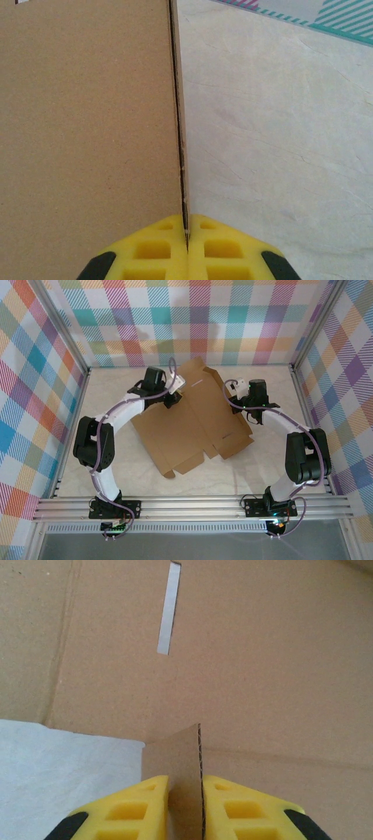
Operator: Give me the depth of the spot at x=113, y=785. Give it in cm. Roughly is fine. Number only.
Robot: 24
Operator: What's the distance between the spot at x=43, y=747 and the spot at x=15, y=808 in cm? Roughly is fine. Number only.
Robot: 7
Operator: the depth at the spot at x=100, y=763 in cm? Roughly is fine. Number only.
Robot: 25
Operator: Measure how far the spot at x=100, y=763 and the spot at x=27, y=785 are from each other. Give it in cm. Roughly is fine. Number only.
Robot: 8
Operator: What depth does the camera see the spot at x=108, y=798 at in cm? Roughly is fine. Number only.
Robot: 7
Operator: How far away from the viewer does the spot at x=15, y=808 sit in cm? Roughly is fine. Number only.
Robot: 24
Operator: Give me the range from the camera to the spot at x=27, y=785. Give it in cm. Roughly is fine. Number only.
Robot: 25
